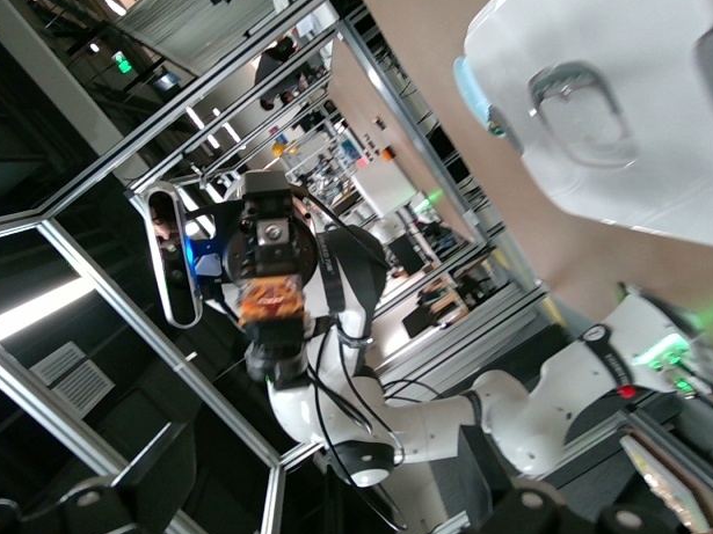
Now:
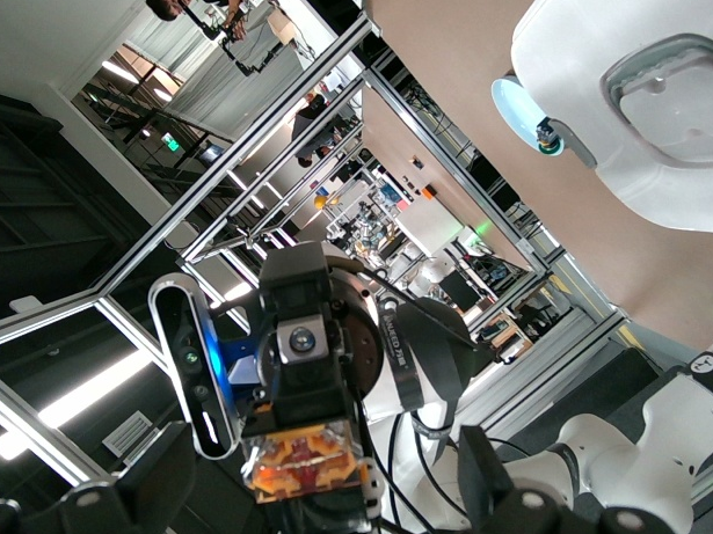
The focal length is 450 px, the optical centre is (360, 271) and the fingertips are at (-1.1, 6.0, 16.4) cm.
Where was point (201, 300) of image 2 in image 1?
[181, 206]
